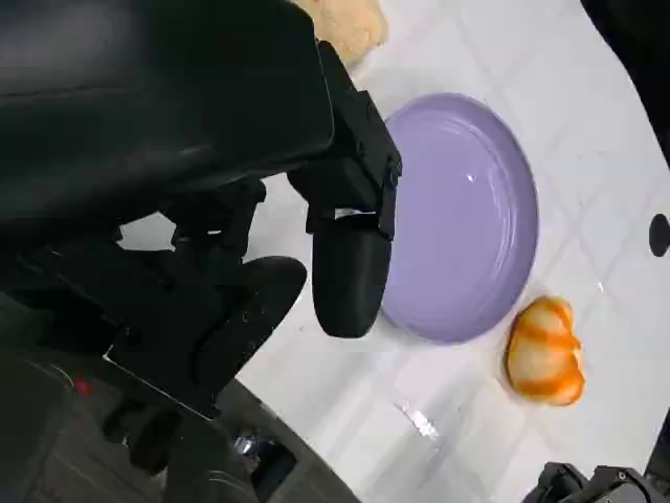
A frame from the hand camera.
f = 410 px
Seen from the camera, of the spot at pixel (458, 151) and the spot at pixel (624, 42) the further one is the spot at pixel (624, 42).
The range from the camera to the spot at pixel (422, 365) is 34.3 centimetres.
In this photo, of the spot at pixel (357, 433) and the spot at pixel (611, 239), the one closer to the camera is the spot at pixel (357, 433).
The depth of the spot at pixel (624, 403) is 50.7 centimetres.
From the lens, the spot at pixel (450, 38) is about 35.1 centimetres away.
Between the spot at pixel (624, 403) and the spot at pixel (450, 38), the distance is 48.0 centimetres.
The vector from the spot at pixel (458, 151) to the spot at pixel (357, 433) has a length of 24.2 centimetres.
